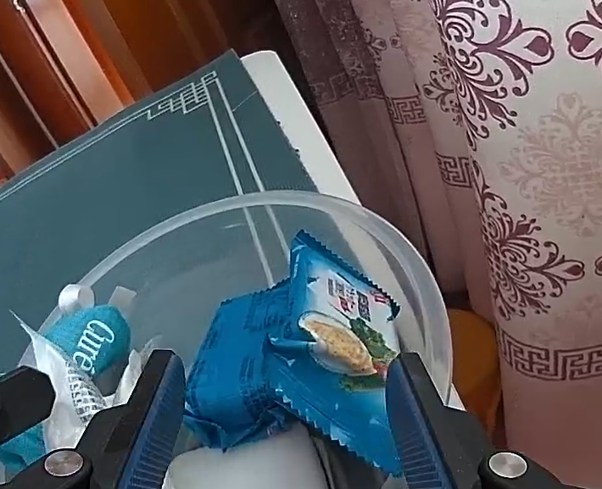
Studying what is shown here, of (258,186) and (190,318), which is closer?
(190,318)

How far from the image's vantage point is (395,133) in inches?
33.39

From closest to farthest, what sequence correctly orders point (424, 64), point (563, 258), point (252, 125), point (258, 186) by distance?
point (563, 258) → point (258, 186) → point (252, 125) → point (424, 64)

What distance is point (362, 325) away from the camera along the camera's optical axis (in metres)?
0.177

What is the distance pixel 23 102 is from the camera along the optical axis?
1325 mm

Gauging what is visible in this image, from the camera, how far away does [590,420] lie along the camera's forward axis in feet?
1.389

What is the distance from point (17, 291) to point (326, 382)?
33.1 centimetres

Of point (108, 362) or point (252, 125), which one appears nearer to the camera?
point (108, 362)

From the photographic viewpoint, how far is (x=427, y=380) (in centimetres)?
10.7

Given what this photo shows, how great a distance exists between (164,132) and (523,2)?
0.361m

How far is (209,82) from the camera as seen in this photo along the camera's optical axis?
0.531 m

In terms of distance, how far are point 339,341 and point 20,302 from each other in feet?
1.028

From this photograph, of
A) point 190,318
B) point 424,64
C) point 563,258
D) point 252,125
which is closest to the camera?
point 190,318

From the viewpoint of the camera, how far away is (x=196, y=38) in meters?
0.726

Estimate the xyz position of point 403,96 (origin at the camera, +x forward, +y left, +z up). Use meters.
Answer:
(0.764, -0.157, 0.225)

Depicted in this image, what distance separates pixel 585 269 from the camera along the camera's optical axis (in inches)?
12.21

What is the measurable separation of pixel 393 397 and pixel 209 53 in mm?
739

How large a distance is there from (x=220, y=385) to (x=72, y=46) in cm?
155.1

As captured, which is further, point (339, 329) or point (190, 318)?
point (190, 318)

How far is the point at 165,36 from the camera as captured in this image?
0.660 meters

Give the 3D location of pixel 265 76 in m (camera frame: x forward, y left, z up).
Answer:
(0.489, 0.034, 0.163)

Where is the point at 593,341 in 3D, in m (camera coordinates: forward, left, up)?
(0.357, -0.228, -0.077)

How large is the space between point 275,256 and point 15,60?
4.490ft
